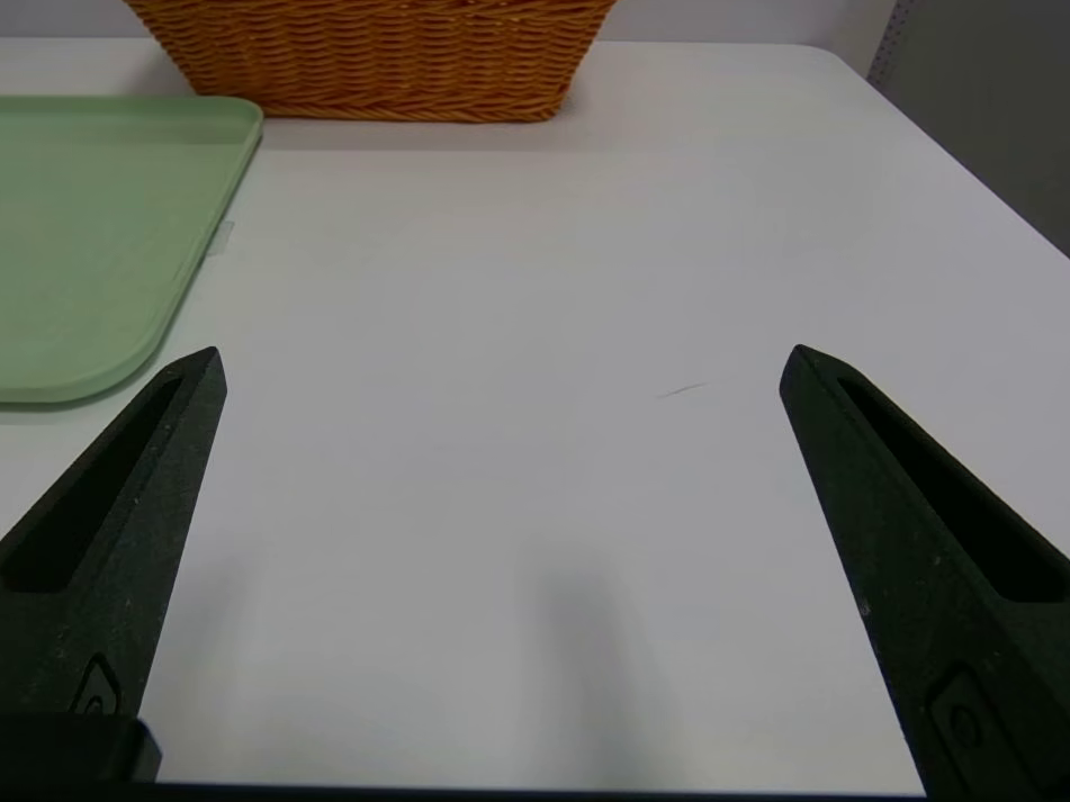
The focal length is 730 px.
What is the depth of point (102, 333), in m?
0.293
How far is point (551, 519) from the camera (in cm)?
22.7
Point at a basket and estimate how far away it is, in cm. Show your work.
Pixel: (334, 55)
Opposite edges: (171, 57), (581, 57)
Apparent span = 581 - 171 = 410 px
Real span ≈ 23.8 cm
Depth = focal length · real span / apparent span = 730 · 23.8 / 410 = 42.4 cm
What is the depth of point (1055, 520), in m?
0.226
